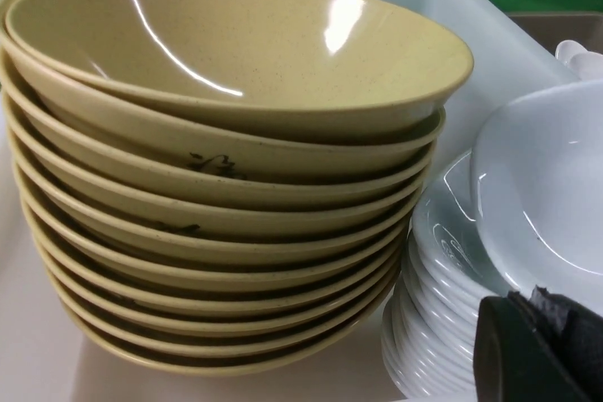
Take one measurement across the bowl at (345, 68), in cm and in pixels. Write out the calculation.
Real size ≈ 18.2 cm
Opposite edges: (53, 69), (471, 69)
Apparent size = 471 − 53 = 418 px
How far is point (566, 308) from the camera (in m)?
0.105
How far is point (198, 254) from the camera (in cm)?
20.7
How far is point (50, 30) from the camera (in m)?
0.253
